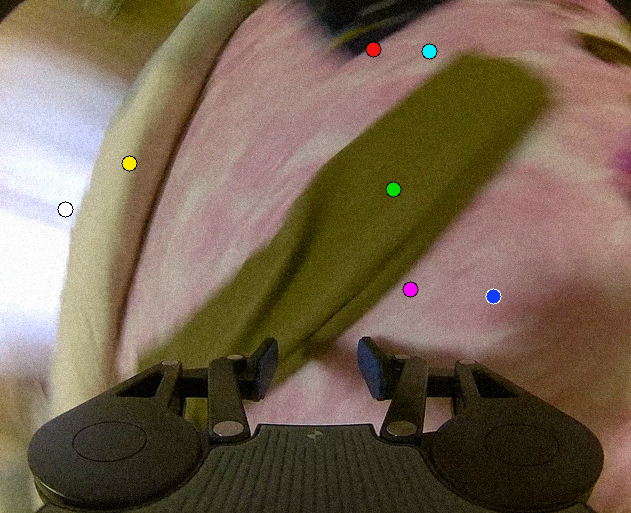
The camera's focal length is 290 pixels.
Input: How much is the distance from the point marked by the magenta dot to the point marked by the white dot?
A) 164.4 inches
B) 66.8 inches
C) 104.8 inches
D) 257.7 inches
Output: B
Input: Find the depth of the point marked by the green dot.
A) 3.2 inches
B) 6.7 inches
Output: B
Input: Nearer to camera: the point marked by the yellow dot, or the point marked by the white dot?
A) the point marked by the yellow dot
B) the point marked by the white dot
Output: A
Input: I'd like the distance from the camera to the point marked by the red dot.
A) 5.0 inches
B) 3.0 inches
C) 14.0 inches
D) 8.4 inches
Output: D
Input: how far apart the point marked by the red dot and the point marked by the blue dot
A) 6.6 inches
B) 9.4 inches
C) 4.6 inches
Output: B
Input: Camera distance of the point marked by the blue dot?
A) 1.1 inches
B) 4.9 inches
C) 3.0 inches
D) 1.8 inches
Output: B
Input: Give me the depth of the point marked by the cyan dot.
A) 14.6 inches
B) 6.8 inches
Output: B
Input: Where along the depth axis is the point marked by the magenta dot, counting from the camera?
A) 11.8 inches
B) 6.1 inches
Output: B
